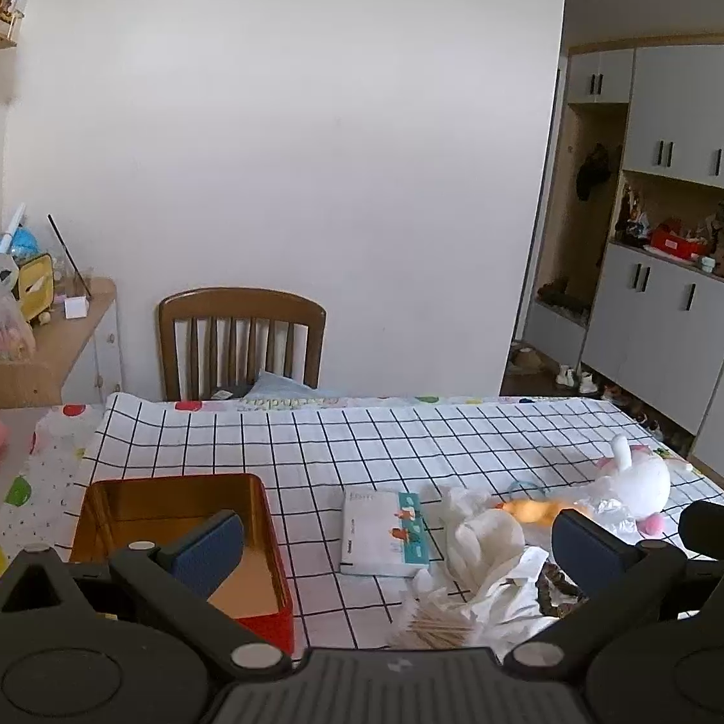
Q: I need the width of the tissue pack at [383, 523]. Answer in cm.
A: Probably around 8.4 centimetres.
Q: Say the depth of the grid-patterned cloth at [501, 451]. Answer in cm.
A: It's 68.5 centimetres away.
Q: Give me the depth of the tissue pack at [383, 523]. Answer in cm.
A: I'd say 48.1 centimetres.
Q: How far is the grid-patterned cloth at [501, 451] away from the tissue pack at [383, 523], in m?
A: Close to 0.266 metres.
